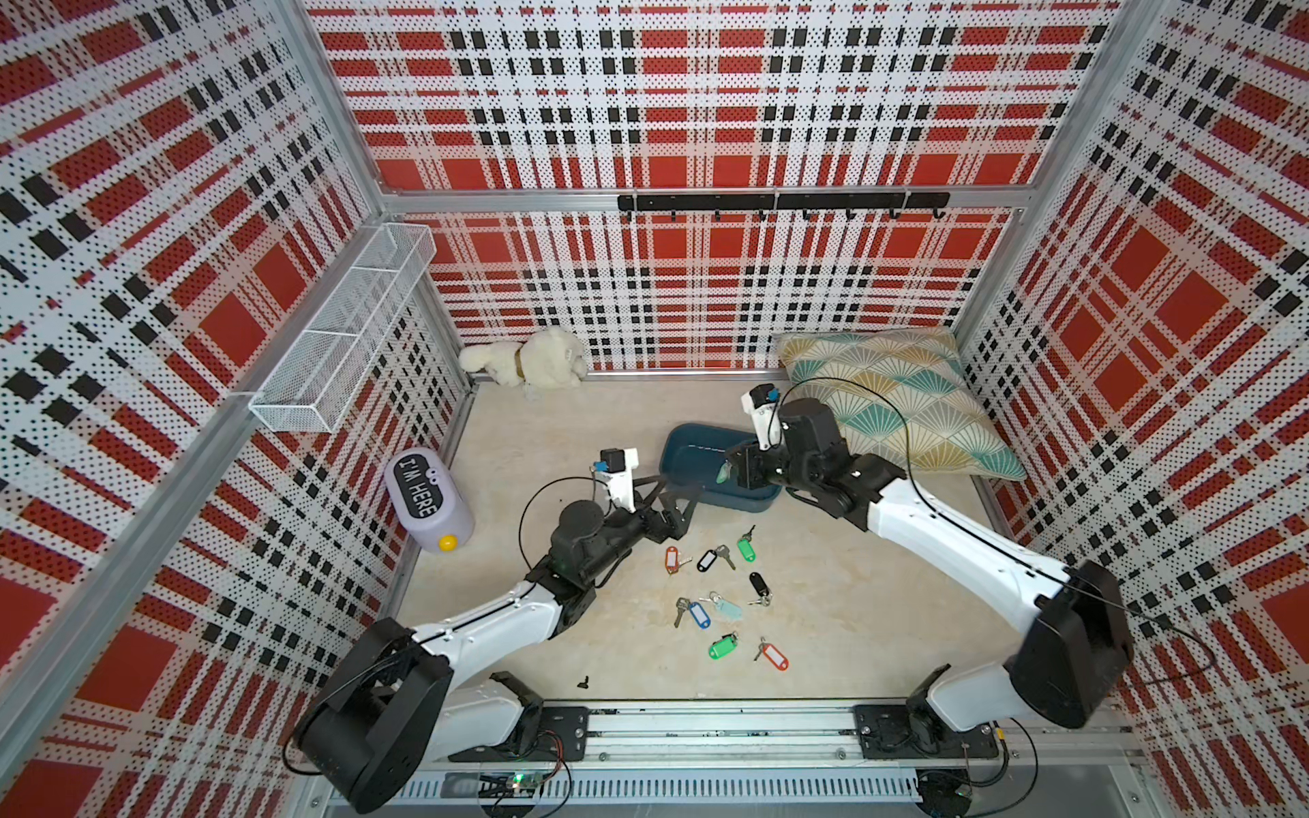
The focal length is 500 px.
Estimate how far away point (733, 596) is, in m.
0.89
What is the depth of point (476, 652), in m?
0.49
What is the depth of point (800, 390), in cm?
105.3
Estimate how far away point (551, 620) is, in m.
0.60
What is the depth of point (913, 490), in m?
0.55
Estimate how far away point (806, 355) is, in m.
1.10
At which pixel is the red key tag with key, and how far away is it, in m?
(772, 653), 0.820 m
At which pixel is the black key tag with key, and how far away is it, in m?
(755, 581), 0.902 m
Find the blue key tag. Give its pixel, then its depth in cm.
(701, 619), 86.1 cm
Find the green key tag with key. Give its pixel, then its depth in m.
(744, 542), 0.951 m
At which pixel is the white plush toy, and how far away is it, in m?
(551, 356), 1.136 m
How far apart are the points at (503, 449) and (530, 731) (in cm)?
59.5
